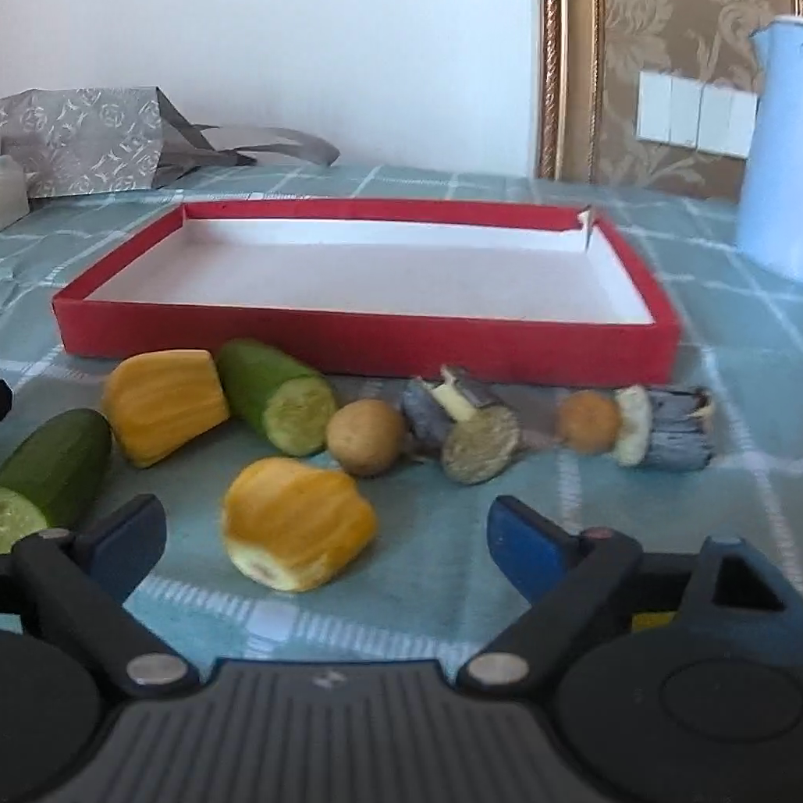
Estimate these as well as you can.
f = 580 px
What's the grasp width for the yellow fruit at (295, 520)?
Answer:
4.5 centimetres
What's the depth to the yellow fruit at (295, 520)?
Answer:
17.2 centimetres
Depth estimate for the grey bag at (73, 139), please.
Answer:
59.3 centimetres
